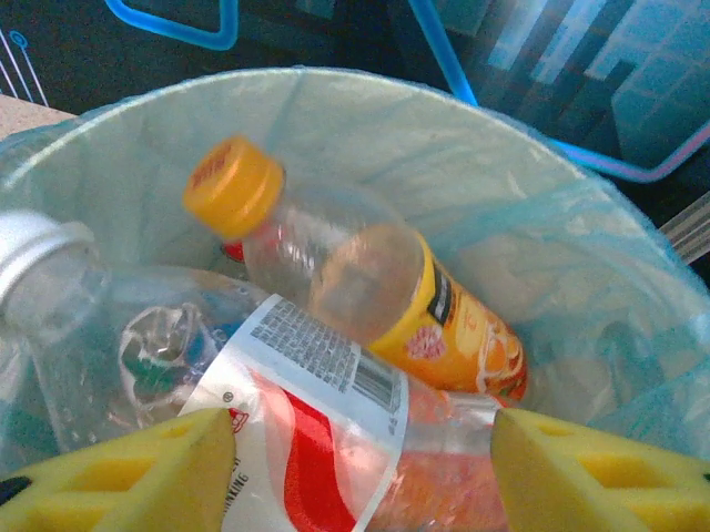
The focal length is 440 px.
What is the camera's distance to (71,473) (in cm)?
6.5

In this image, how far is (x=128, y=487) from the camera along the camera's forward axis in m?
0.072

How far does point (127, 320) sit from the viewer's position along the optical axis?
13.0cm

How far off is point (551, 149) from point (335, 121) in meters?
0.105

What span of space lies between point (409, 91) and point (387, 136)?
0.095 feet

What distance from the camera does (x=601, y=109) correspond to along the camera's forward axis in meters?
0.418

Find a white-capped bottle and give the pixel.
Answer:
[44,255]

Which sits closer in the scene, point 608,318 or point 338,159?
point 608,318

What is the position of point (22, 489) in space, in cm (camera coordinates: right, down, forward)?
(-4.7, 3.1, 6.1)

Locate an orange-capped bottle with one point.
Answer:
(366, 277)

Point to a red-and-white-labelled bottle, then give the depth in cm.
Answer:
[322,432], 11.7 cm

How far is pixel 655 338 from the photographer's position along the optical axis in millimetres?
173

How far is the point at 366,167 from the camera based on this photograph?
0.246 meters

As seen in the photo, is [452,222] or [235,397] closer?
[235,397]

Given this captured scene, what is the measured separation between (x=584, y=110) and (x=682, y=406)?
350 millimetres

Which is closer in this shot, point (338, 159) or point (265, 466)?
point (265, 466)

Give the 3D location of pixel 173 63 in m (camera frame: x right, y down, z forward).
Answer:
(-0.195, -0.220, 0.458)

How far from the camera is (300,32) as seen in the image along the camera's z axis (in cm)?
40.9

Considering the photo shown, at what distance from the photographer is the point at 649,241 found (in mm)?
177

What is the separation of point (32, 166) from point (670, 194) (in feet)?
1.884
